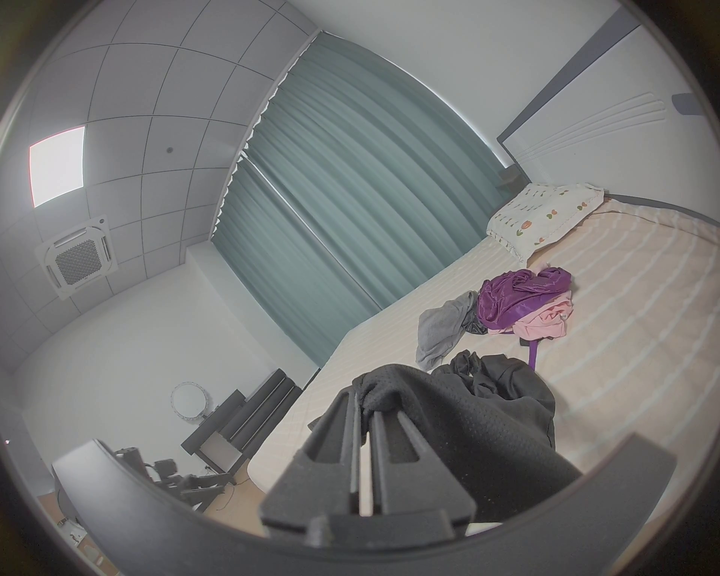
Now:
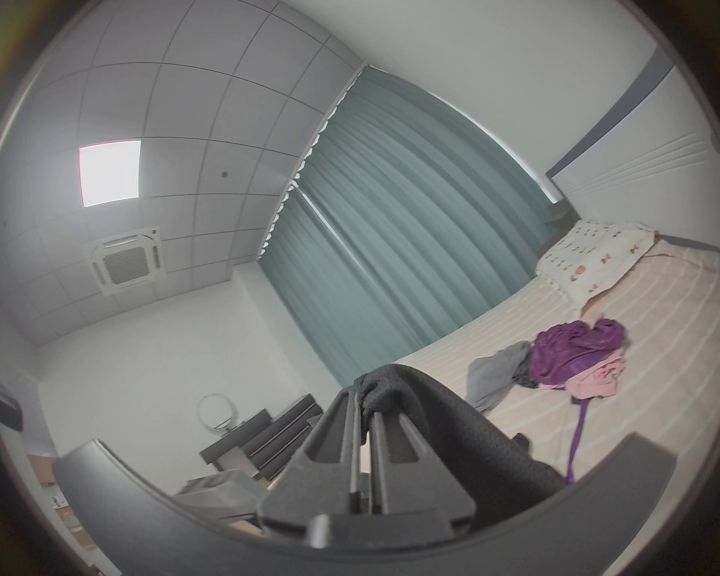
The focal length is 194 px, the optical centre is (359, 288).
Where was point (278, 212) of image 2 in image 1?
[228, 186]
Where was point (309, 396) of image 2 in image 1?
[279, 371]
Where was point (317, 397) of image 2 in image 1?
[287, 371]
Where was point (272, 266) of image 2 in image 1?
[226, 243]
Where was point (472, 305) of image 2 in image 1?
[428, 267]
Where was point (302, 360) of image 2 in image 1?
[267, 337]
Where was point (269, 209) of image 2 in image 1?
[218, 182]
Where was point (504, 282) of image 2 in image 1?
[458, 244]
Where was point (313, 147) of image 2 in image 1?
[262, 115]
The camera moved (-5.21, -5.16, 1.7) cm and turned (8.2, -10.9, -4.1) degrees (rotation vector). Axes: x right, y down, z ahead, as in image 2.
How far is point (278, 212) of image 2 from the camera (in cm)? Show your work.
In image 1: (228, 186)
Lens distortion: too large to triangulate
Depth by eye ≈ 262.9 cm
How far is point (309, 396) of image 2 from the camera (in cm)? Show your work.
In image 1: (279, 371)
Lens distortion: too large to triangulate
Depth by eye ≈ 250.8 cm
